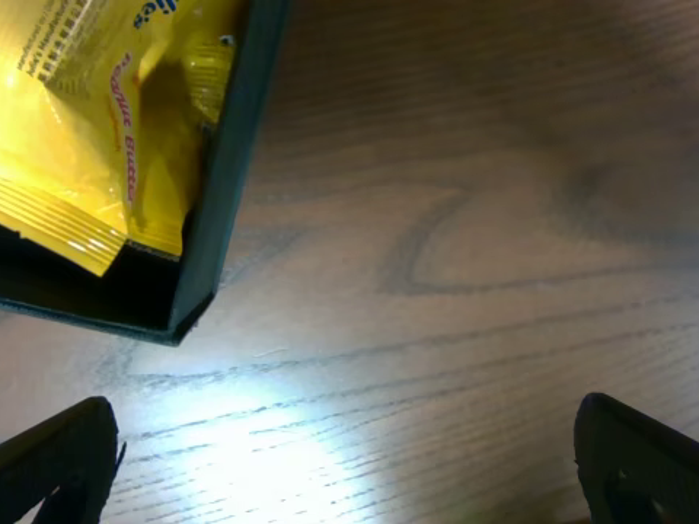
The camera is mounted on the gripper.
point (612, 443) depth: 8 centimetres
deeper of point (624, 421) and point (472, 271): Point (472, 271)
point (548, 262) distance from lens: 24 centimetres
